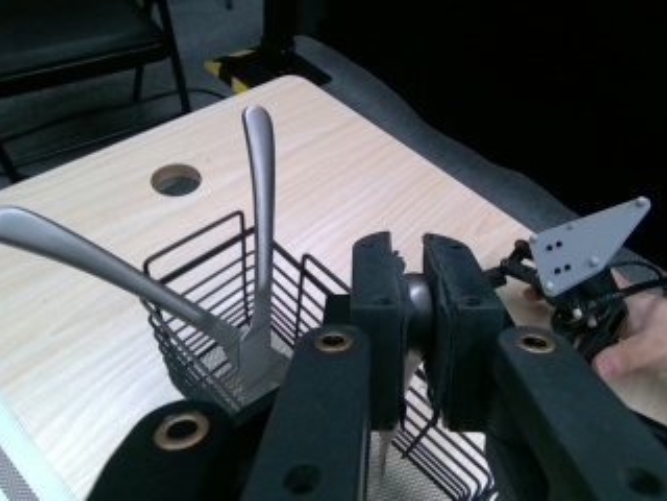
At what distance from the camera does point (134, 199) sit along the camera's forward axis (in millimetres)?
460

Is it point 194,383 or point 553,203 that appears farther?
point 553,203

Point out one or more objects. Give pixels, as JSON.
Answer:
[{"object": "utensil handle", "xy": [413, 301]}]

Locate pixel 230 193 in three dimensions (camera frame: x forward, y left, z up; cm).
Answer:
(48.0, 10.6, 6.0)

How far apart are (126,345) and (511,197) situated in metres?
1.154

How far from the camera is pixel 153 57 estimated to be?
1.074 m

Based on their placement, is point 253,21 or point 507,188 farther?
point 253,21

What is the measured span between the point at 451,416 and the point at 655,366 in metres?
0.333

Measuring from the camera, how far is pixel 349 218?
0.476 m

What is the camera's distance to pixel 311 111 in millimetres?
586

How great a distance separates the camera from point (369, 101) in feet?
5.049

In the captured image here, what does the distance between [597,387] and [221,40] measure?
2081mm

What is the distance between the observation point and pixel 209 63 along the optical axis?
175.9 cm

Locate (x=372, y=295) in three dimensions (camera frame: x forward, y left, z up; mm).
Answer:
(82, -7, -8)

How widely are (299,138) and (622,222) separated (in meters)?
0.369

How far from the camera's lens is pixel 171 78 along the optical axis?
1.648m

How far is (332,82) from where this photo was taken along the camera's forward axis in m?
1.589

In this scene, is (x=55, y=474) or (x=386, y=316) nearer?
(x=386, y=316)
